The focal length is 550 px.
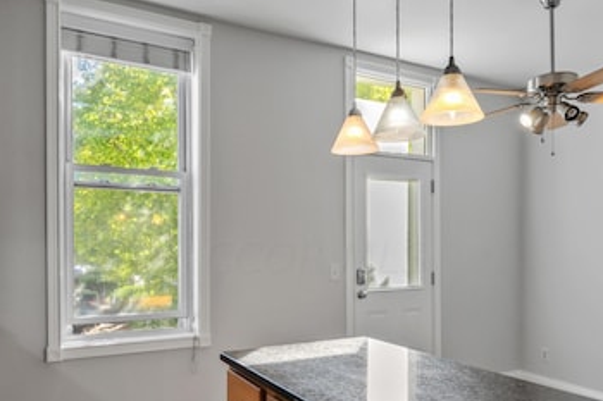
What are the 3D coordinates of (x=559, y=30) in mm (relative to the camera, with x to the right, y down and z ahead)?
(1810, -1181, 3950)

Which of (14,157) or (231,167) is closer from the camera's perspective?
(14,157)

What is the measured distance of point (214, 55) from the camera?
3776mm

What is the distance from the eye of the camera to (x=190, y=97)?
3.75 meters

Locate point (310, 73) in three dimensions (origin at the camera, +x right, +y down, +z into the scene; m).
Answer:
(0.07, -0.92, 4.14)

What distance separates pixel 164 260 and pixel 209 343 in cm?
62

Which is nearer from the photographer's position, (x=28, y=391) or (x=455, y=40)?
(x=28, y=391)

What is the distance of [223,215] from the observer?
370 centimetres

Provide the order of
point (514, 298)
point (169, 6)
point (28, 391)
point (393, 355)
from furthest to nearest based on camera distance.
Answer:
point (514, 298) → point (169, 6) → point (28, 391) → point (393, 355)

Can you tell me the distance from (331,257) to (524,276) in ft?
7.07

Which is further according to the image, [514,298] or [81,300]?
[514,298]

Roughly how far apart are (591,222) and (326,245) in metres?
2.26

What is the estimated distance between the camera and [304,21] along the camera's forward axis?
3793 mm

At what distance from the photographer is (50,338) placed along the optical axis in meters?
3.13

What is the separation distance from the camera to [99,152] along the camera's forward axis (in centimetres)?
345

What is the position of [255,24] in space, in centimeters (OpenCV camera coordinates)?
(-30, -117, 385)

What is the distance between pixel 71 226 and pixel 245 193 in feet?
3.68

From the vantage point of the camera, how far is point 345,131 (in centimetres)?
216

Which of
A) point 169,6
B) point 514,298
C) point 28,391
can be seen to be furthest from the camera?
point 514,298

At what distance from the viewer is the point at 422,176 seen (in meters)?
4.67

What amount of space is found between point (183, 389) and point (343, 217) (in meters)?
1.70

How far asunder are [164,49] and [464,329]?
335 cm

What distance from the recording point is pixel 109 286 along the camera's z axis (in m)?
3.40
